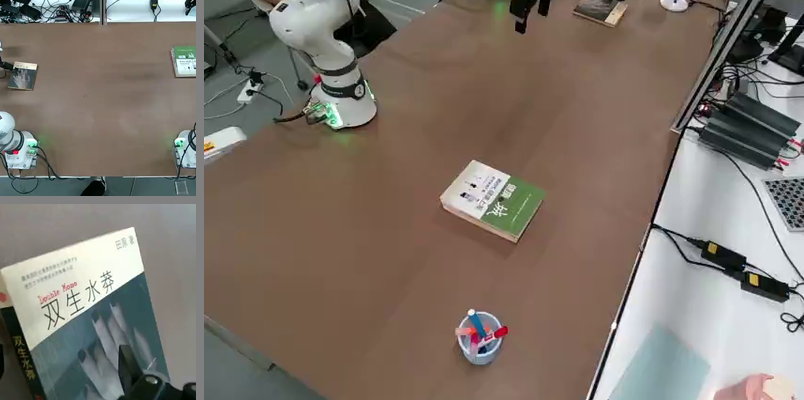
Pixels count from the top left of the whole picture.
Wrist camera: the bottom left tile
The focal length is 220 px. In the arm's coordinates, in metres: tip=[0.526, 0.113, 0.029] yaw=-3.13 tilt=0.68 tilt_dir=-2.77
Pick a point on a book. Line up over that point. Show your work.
Book: at (84, 327)
Where the gripper would land: (62, 350)
Offset right in the image: about 0.019 m
Offset up in the image: about 0.015 m
Image right, in the arm's axes = (cos(yaw), sin(yaw)) = (cos(-3.13), sin(-3.13)) = (-1.000, -0.012)
Image up, in the arm's axes = (-sin(yaw), cos(yaw)) = (0.012, -1.000)
Move = offset right * image right + offset up * image up = 0.019 * (-1.000, -0.012) + 0.015 * (0.012, -1.000) = (-0.019, -0.015) m
New position = tip + move = (0.526, 0.113) + (-0.019, -0.015) = (0.507, 0.098) m
Length of the move = sqrt((-0.019)^2 + (-0.015)^2) = 0.024 m
Lined up before the move (within 0.02 m)? 0.024 >= 0.02, so no
